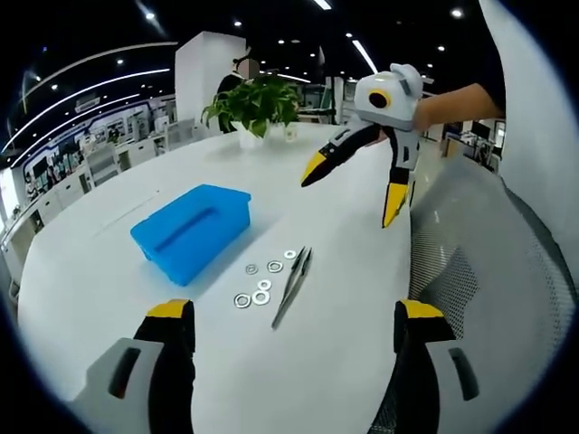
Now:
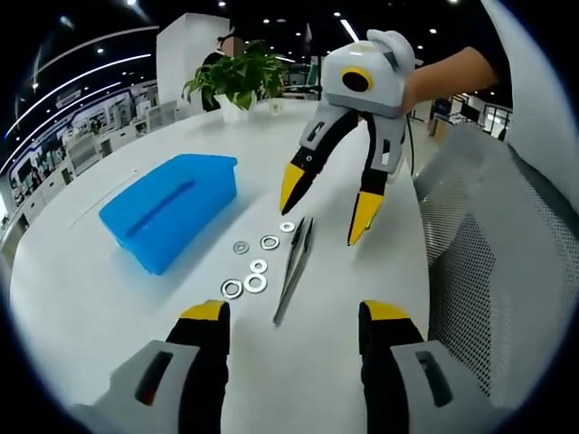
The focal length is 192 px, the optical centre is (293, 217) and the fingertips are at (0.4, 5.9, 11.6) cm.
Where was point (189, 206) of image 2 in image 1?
[211, 234]
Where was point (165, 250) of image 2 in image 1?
[189, 265]
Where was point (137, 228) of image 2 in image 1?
[165, 245]
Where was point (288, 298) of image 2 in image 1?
[285, 310]
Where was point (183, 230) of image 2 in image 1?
[205, 252]
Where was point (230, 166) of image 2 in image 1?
[245, 201]
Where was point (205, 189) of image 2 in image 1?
[224, 218]
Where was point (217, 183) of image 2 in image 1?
[233, 214]
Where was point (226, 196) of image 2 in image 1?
[241, 225]
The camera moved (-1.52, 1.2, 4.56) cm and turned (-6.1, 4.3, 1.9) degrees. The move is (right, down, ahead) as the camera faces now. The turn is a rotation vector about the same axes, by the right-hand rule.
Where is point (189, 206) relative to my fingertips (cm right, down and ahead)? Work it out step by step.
In image 1: (211, 234)
Lens distortion: too large to triangulate
Depth: about 17.3 cm
Right of the camera: about -10.5 cm
Down from the camera: about -1.1 cm
From the fingertips = (right, down, depth) - fingertips = (-10.5, -1.1, 17.3) - (0.4, 5.9, 11.6) = (-10.9, -7.0, 5.7) cm
If I closed now, would that point be between the fingertips? no
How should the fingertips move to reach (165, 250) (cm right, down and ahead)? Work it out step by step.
In image 1: (189, 265)
Lens distortion: too large to triangulate
Depth: about 15.0 cm
Right of the camera: about -12.2 cm
Down from the camera: about 3.1 cm
From the fingertips = (right, down, depth) - fingertips = (-12.2, 3.1, 15.0) - (0.4, 5.9, 11.6) = (-12.6, -2.8, 3.4) cm
If I closed now, would that point be between the fingertips? no
